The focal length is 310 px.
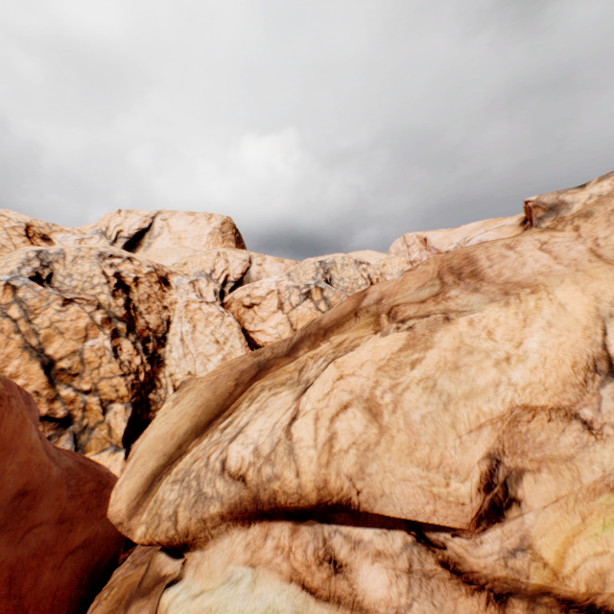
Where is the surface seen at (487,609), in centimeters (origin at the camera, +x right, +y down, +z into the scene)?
(241, 403, 409)

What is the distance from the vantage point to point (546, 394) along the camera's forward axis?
409 centimetres

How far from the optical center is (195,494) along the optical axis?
17.8 feet

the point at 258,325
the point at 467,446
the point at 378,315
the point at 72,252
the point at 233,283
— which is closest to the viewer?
the point at 467,446

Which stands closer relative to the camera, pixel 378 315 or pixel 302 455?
pixel 302 455

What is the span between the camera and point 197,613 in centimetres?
474

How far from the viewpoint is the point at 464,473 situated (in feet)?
12.4

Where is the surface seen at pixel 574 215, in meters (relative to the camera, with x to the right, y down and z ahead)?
(8.47, -2.91, 9.73)

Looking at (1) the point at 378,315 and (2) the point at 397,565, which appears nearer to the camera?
(2) the point at 397,565

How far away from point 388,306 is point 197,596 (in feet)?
22.5

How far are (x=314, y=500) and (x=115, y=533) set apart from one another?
931 cm

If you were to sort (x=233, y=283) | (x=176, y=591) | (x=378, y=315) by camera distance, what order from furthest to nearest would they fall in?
(x=233, y=283) > (x=378, y=315) > (x=176, y=591)

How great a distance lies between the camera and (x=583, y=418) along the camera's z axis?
13.4ft

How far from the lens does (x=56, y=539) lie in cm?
748

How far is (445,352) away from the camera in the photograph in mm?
4359

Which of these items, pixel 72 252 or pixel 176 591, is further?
pixel 72 252

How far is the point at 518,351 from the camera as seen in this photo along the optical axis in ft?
13.8

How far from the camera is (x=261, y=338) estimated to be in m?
35.4

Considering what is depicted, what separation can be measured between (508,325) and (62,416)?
29.4m

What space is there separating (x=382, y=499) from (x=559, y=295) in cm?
437

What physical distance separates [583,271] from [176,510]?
842cm

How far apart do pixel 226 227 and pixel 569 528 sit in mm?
71444

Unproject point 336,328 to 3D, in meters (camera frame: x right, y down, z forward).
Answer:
(0.80, 0.59, 8.42)
